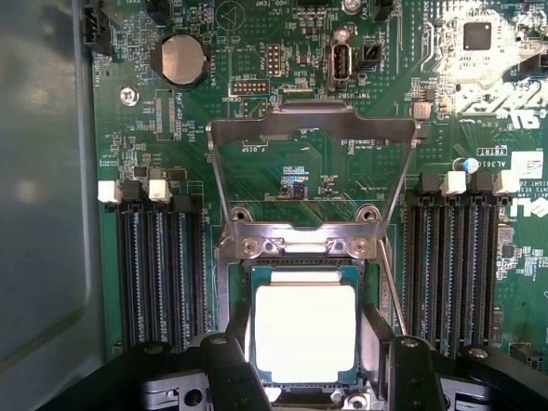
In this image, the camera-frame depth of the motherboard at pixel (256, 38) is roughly 15.3 cm.
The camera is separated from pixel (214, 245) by 15.9 cm.
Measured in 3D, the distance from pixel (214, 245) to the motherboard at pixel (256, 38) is 9.0 cm.
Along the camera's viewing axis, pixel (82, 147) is 15.3 cm out.
